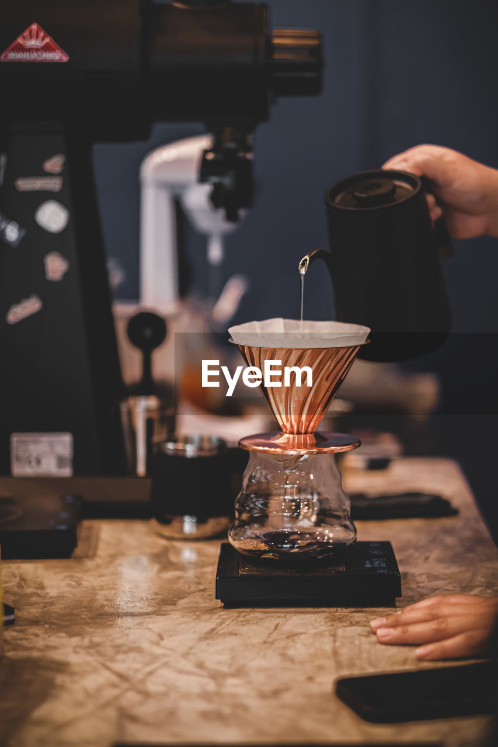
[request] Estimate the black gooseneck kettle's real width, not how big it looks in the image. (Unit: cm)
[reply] 11.4 centimetres
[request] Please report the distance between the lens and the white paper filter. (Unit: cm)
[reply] 94.3 centimetres
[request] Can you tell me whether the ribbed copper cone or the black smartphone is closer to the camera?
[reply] the black smartphone
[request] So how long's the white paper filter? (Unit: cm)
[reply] 11.8 centimetres
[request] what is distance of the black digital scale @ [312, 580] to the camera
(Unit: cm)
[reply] 91.2 centimetres
